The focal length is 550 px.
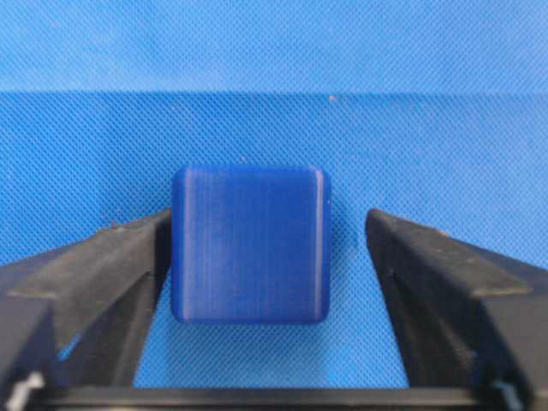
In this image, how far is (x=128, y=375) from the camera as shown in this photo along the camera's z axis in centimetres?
12.8

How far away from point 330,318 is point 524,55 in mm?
111

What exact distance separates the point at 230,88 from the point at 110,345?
93 millimetres

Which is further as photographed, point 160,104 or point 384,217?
point 160,104

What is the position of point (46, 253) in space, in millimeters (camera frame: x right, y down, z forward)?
(-47, 11, 118)

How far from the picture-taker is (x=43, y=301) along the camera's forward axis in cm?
9.3

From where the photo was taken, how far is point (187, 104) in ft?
0.60

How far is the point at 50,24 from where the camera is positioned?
0.18 meters

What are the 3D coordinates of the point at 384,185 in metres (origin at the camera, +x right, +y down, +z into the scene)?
(0.041, -0.006, 0.186)

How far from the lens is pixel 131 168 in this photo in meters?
0.18

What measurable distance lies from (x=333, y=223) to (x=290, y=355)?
0.05 meters

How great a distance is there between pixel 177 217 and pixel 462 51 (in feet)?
0.37

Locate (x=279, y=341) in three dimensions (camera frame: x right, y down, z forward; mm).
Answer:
(5, 48, 187)

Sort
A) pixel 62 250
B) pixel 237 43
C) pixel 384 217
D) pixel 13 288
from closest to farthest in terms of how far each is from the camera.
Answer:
pixel 13 288 < pixel 62 250 < pixel 384 217 < pixel 237 43

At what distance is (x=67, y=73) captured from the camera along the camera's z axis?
0.596 feet

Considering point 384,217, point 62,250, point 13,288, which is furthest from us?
point 384,217

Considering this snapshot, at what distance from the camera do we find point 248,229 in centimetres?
13.8

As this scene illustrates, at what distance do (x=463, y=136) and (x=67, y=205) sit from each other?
0.14 metres

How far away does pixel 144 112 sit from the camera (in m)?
0.18

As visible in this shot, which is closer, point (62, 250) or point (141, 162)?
point (62, 250)

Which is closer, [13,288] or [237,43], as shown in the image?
[13,288]

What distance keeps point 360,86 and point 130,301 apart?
4.03 inches

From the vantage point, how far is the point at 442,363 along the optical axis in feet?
0.41
